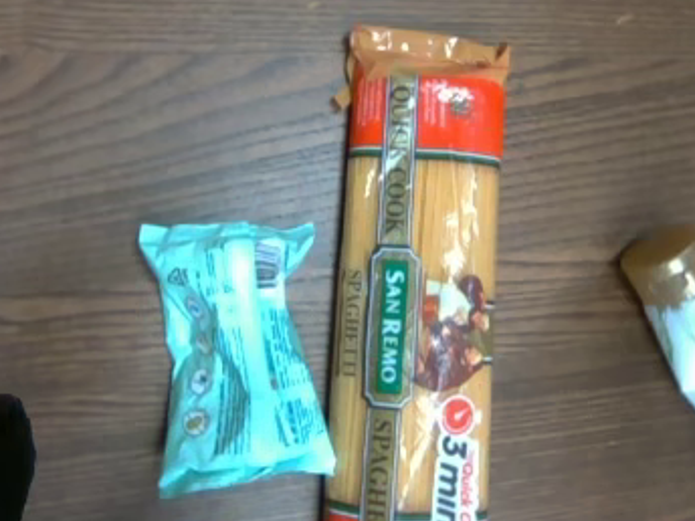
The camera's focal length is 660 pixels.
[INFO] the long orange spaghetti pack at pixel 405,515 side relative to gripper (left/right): right
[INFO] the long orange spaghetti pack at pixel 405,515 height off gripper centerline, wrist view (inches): down: 7.8
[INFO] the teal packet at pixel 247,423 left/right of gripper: left
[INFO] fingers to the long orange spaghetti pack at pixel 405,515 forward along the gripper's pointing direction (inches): 5.6
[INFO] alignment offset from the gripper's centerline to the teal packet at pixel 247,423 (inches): left: 2.1 and down: 6.1
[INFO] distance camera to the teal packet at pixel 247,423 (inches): 12.0
